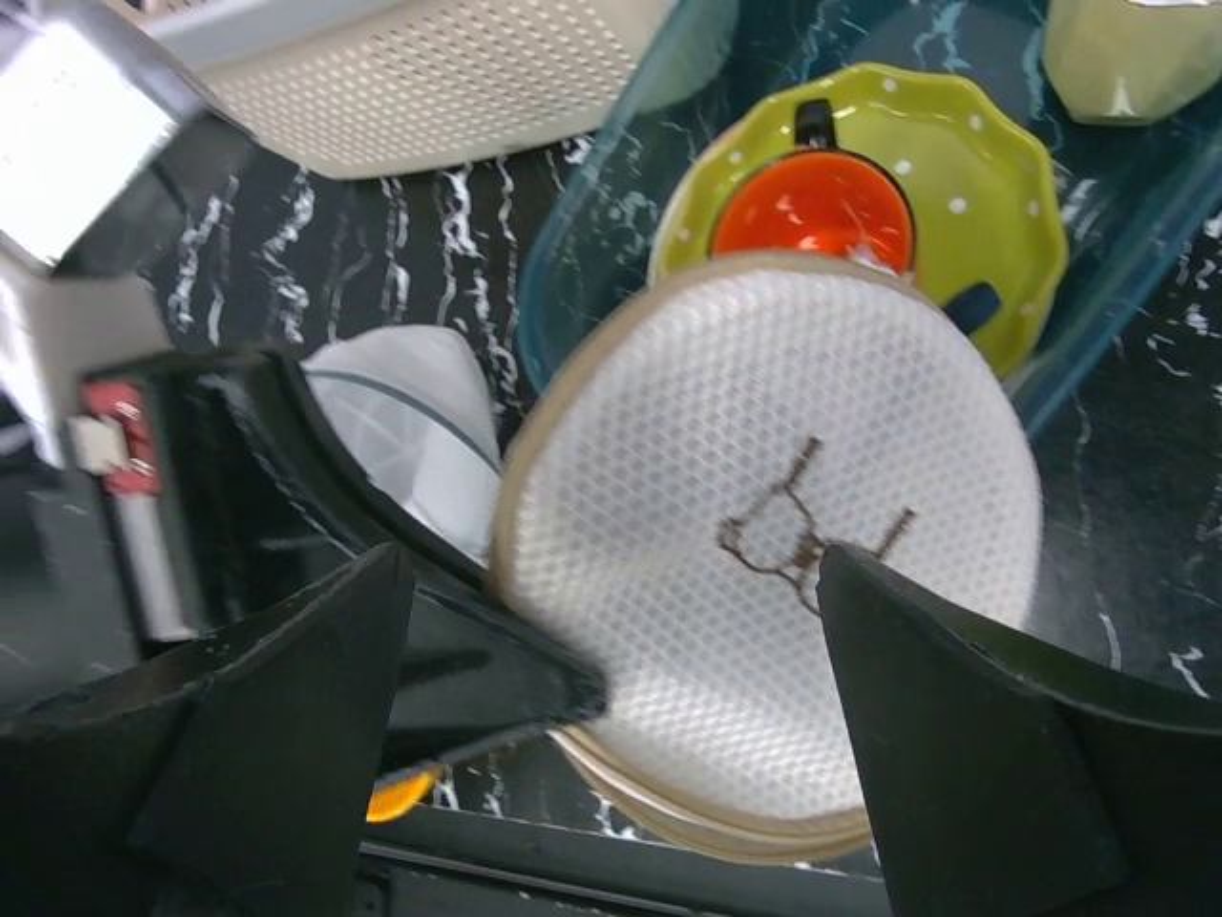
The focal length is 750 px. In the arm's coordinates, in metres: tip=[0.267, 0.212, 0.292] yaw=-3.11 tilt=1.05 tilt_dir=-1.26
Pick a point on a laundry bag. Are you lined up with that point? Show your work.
Laundry bag: pixel (764, 554)
Going straight down, the gripper lands at: (690, 562)
Gap right in the picture: about 0.016 m
Gap up in the picture: about 0.001 m
Picture right, in the arm's axes = (cos(yaw), sin(yaw)) = (cos(-3.11), sin(-3.11)) = (-1.000, -0.032)
Picture up, in the arm's axes = (-sin(yaw), cos(yaw)) = (0.032, -1.000)
Move = gap right * picture right + gap up * picture up = 0.016 * (-1.000, -0.032) + 0.001 * (0.032, -1.000) = (-0.016, -0.002) m
Goal = tip + move = (0.267, 0.212) + (-0.016, -0.002) = (0.251, 0.210) m
Distance to move = sqrt((-0.016)^2 + (-0.002)^2) = 0.016 m
Lined up (within 0.02 m)? 0.016 < 0.02, so yes
